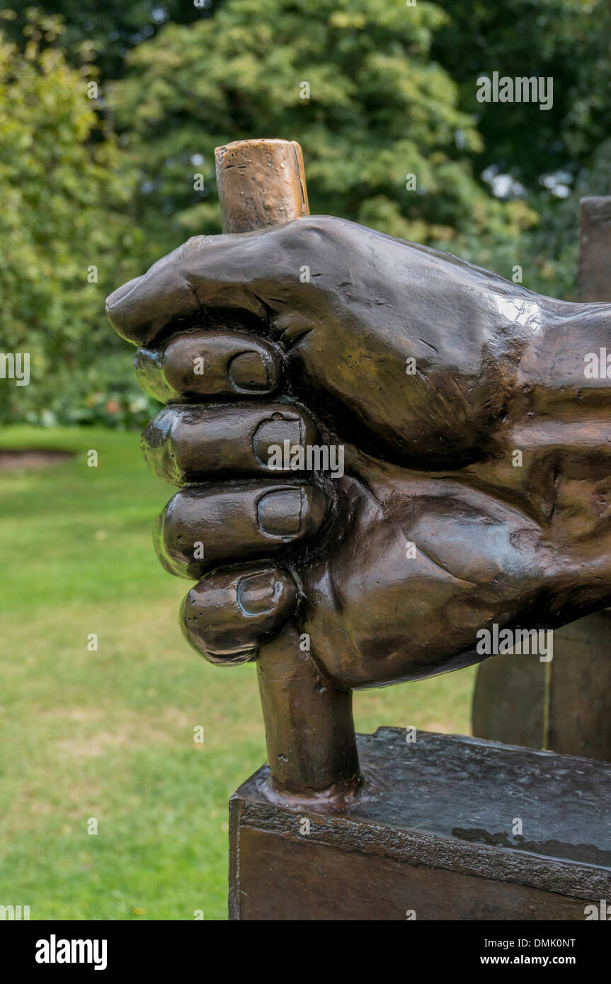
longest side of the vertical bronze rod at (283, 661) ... 270 millimetres
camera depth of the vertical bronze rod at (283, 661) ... 597 millimetres
